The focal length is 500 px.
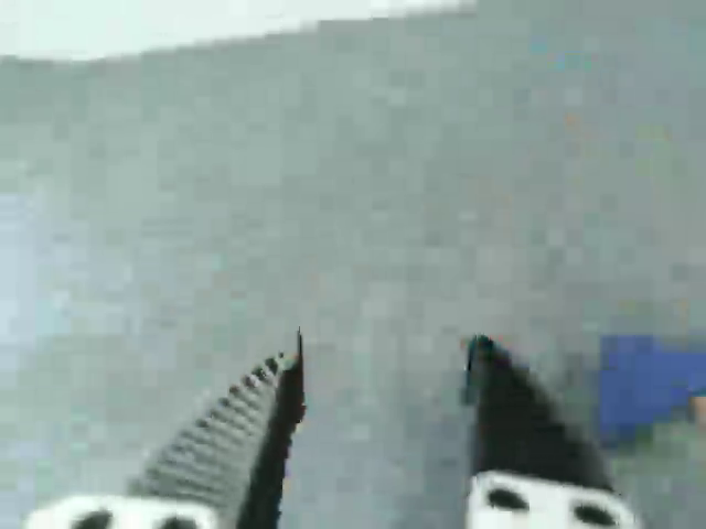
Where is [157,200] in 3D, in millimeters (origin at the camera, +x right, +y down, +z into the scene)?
(-117, -38, 299)

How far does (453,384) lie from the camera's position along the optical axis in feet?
0.678

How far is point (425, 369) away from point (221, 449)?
137 millimetres

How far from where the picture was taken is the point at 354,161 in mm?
285

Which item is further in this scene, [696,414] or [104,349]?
[104,349]

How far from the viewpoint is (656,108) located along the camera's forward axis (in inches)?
10.49

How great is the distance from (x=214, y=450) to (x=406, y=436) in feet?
0.419

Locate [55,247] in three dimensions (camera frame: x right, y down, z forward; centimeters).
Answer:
(-17.4, -1.0, 29.4)

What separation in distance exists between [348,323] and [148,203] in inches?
6.00

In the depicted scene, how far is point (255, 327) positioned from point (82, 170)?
183mm

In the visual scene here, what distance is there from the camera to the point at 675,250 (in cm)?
22.0

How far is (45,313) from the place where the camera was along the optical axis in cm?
26.8

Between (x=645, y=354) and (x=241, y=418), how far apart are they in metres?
0.166

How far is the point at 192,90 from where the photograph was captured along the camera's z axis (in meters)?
0.351

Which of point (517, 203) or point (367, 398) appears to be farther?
point (517, 203)

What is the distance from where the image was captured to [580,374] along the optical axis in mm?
200

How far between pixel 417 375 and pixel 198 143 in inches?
8.16

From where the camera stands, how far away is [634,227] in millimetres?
230

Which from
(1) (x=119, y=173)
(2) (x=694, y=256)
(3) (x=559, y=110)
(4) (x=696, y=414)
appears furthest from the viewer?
(1) (x=119, y=173)

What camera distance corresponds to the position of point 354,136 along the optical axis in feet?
0.972

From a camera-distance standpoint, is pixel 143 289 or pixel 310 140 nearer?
pixel 143 289

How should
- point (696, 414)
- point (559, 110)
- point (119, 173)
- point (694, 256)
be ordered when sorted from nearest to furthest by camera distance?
point (696, 414), point (694, 256), point (559, 110), point (119, 173)

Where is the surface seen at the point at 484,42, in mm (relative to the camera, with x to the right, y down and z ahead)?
(86, -143, 324)
